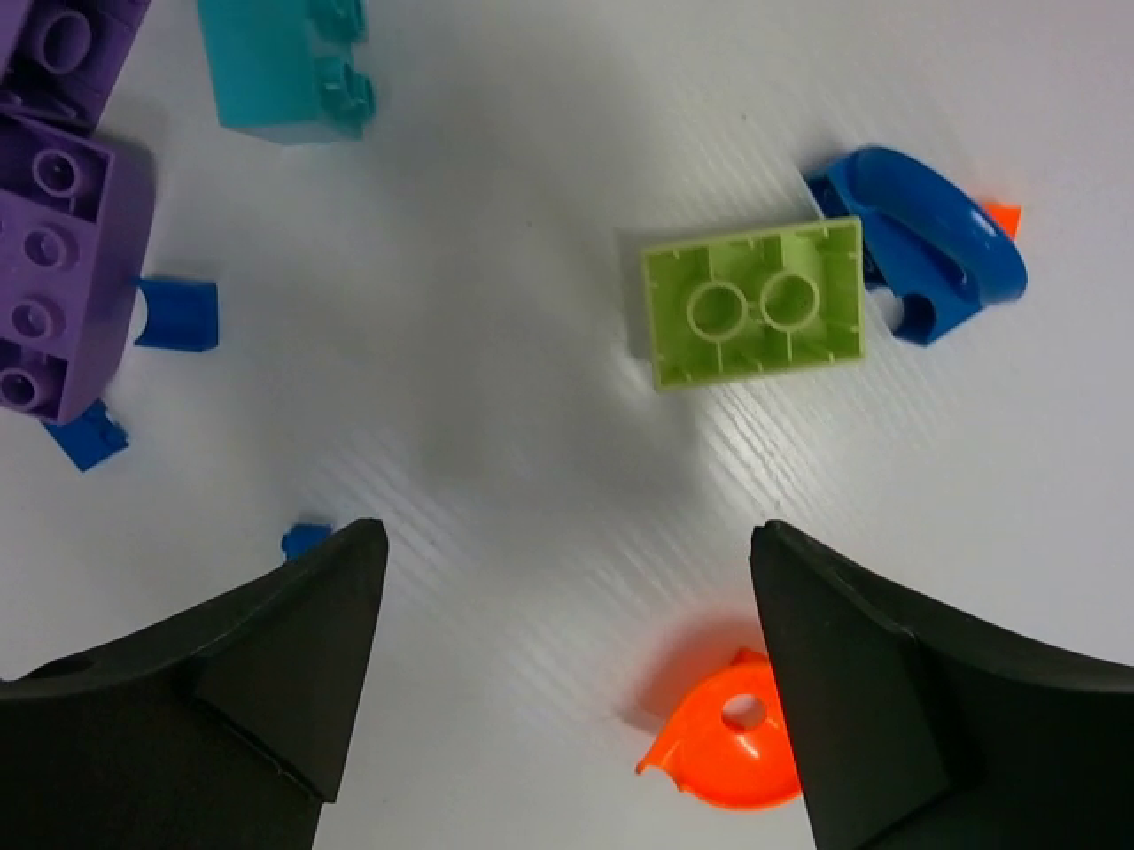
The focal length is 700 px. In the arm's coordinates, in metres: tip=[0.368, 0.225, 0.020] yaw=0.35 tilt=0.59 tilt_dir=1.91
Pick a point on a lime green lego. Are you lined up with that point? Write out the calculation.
Lime green lego: at (746, 305)
Going straight down, the gripper lands at: (567, 479)
Offset right in the picture ≈ 0.040 m
Offset up in the picture ≈ 0.047 m
Picture right, in the arm's axes = (cos(yaw), sin(yaw)) = (cos(0.35), sin(0.35)) = (0.939, 0.343)
Picture up, in the arm's axes = (-sin(yaw), cos(yaw)) = (-0.343, 0.939)
Move = offset right * picture right + offset up * picture up = 0.040 * (0.939, 0.343) + 0.047 * (-0.343, 0.939) = (0.021, 0.058) m
Target = tip + move = (0.368, 0.225) + (0.021, 0.058) = (0.389, 0.283) m
Distance to move = sqrt(0.021^2 + 0.058^2) = 0.062 m
Lined up (within 0.02 m)? 0.062 >= 0.02, so no
